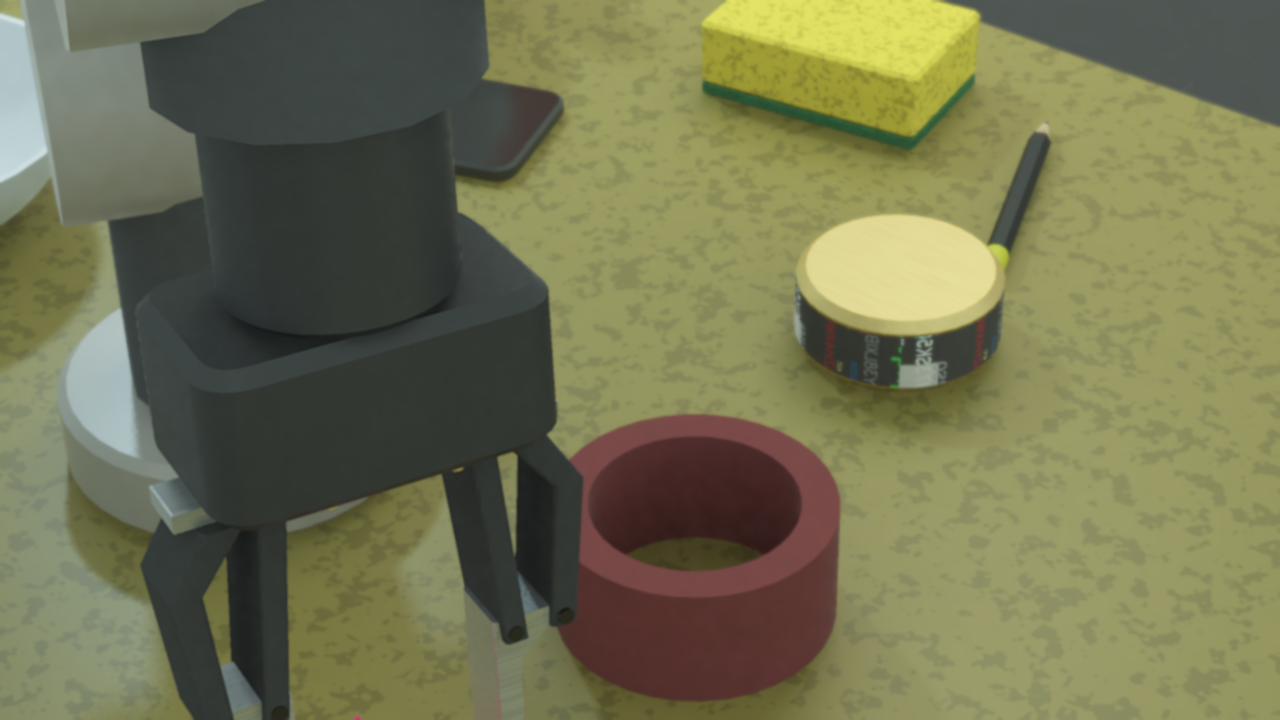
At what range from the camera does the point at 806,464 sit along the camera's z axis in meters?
0.96

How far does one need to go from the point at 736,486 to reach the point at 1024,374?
0.16 m

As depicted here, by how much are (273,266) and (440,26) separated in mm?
71

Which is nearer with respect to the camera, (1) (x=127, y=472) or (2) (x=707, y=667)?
(2) (x=707, y=667)

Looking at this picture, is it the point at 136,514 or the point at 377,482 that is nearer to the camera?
the point at 377,482

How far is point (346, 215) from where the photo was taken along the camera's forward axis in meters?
0.61

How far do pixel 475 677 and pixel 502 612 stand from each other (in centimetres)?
3.8

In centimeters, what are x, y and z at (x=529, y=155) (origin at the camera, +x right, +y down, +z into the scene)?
(-5.1, -9.4, 122.2)

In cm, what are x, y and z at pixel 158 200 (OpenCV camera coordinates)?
(-16.9, -5.6, 93.9)

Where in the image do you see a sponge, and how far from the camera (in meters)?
[844, 62], 1.219 meters

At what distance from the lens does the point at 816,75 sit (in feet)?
4.04

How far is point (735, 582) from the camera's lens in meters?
0.91

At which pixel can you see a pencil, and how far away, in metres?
(1019, 194), 1.176 metres

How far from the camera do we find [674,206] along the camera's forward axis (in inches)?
46.90

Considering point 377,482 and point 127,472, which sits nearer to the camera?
point 377,482

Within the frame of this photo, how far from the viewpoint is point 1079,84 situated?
1274mm

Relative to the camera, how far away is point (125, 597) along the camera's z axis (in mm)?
981

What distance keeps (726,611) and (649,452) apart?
0.292 feet

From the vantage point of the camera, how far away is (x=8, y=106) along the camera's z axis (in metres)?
1.23
